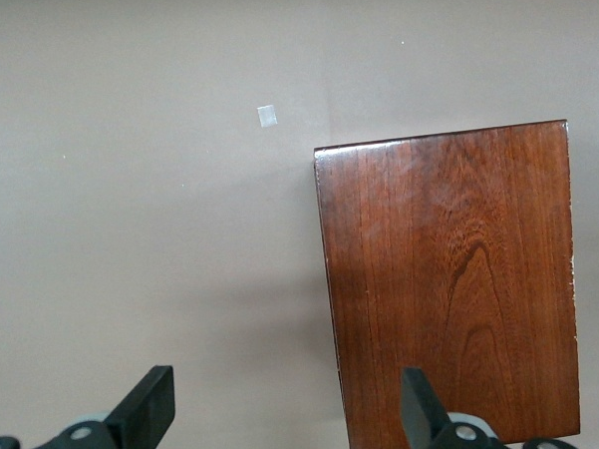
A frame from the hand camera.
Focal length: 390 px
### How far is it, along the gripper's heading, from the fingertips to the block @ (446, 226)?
Roughly 23.3 centimeters.

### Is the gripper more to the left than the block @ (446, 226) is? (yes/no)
Yes

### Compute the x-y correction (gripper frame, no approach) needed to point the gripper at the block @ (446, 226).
14.5 centimeters to the right, 4.6 centimeters up.

